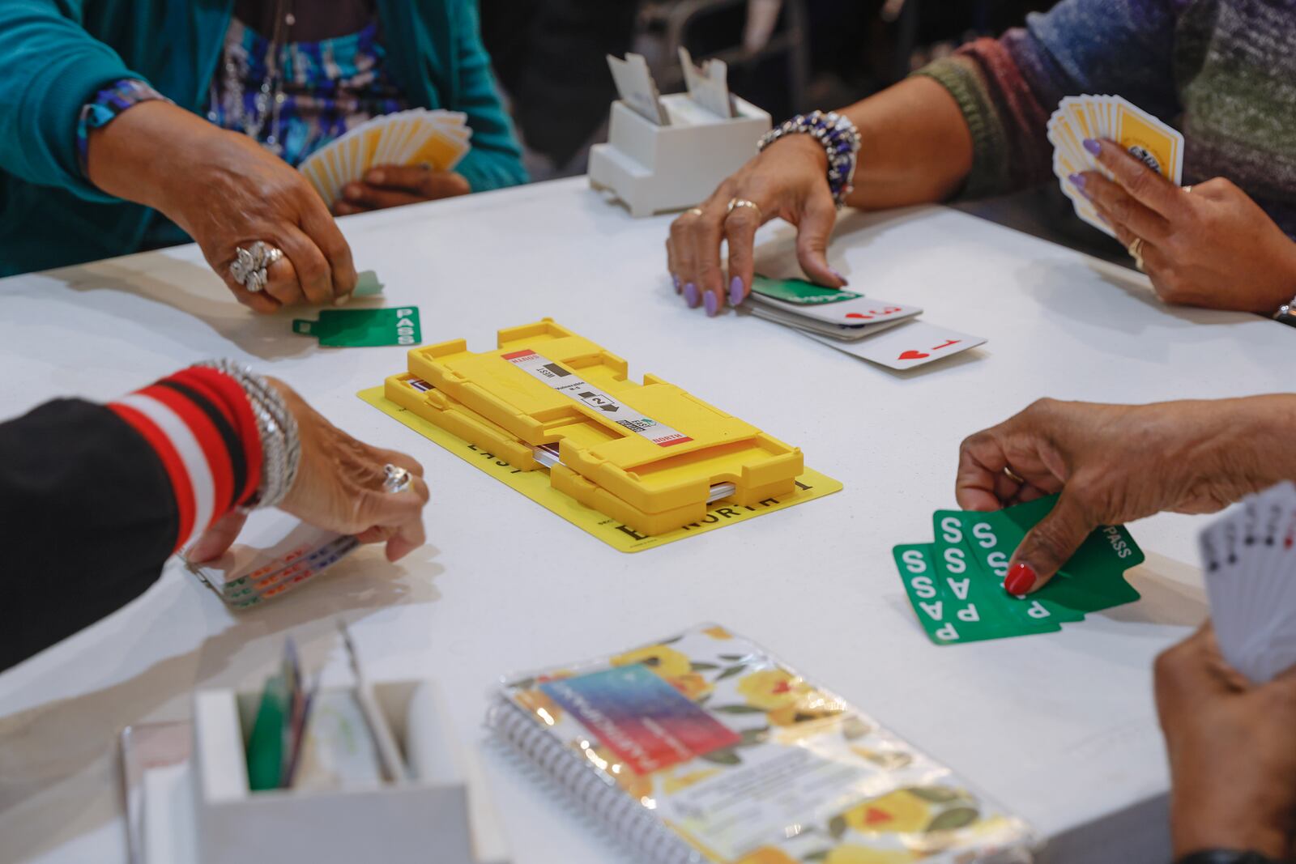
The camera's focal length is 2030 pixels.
How far does the white playing card seen at (907, 345) extend at its longest?
=> 0.09 m
depth of the white playing card seen at (907, 345)
=> 1.06 m
